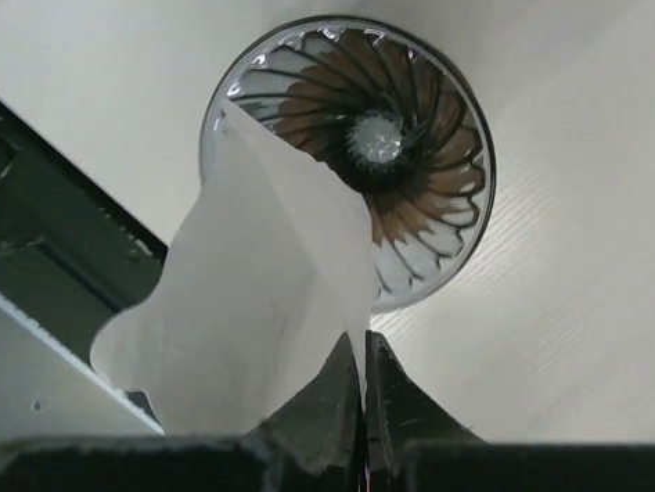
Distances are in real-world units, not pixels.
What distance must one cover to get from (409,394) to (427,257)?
28.2 cm

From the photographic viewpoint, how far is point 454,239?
363 mm

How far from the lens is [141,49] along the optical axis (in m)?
0.37

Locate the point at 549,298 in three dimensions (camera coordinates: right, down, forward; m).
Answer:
(0.161, 0.038, 0.380)

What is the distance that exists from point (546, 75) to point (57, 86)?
12.74 inches

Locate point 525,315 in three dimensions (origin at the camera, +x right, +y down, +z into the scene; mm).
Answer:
(146, 51, 387)

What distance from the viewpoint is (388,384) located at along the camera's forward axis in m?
0.10

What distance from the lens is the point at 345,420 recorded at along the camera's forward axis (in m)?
0.09

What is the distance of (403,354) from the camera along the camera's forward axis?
1.349 feet

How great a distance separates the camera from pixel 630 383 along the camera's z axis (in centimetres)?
39.2

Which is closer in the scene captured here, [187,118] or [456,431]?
[456,431]

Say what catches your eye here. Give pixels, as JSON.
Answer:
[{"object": "ribbed dripper", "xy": [431, 179]}, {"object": "white paper coffee filter", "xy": [251, 301]}]

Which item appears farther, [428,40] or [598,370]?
[598,370]

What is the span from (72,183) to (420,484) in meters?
0.42

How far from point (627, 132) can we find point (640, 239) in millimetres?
74

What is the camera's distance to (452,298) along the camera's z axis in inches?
15.40

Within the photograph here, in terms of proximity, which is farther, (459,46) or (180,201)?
(180,201)

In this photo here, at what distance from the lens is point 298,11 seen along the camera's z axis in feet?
1.14
